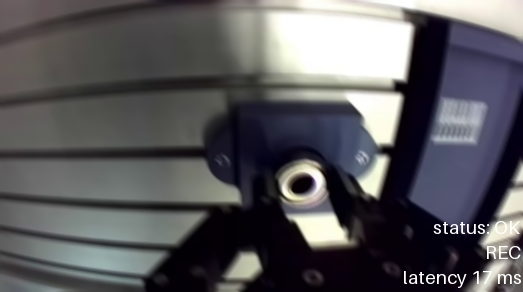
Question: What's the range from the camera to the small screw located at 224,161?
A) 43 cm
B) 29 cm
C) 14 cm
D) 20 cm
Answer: D

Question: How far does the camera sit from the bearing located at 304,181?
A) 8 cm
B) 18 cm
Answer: B

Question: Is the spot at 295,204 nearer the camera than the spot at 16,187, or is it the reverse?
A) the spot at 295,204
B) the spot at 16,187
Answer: A

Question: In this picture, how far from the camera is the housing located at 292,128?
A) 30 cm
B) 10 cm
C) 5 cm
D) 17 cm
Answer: D

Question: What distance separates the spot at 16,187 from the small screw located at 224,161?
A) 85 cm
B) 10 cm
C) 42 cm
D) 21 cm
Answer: D

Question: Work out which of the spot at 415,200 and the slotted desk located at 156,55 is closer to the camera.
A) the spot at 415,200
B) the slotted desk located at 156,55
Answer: B

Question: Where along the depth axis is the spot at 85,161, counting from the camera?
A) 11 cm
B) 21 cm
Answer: B

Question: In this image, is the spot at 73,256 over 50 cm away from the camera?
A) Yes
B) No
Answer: B

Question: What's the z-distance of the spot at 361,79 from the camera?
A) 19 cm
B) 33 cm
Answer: A

